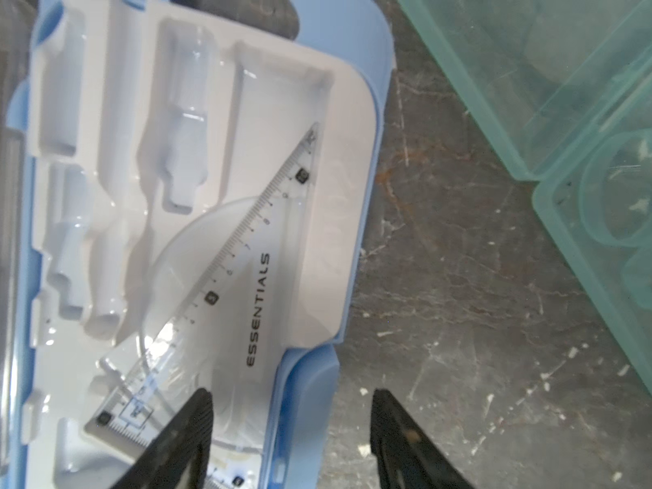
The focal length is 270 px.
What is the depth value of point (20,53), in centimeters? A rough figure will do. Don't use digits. seven centimetres
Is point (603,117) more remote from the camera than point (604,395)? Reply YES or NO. NO
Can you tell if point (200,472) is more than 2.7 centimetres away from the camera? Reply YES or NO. YES
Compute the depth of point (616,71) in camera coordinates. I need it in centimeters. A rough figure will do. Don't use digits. thirteen centimetres
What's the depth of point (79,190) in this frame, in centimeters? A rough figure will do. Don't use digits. seven centimetres
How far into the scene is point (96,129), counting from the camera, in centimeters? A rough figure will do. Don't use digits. seven centimetres
